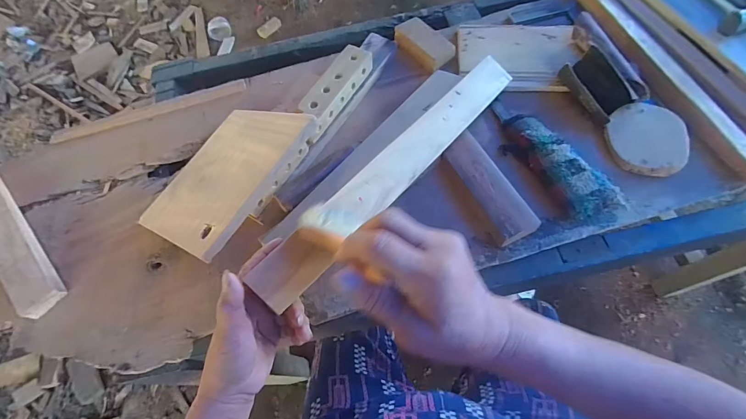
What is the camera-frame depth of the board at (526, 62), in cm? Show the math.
Edges: (457, 54), (582, 54)
Physical size across the view ~ 18.9 cm
Size in the image = 582 - 457 = 125 px
Focal length ~ 360 px
Distance = focal length * physical size / size in the image = 360 * 18.9 / 125 = 54.4 cm
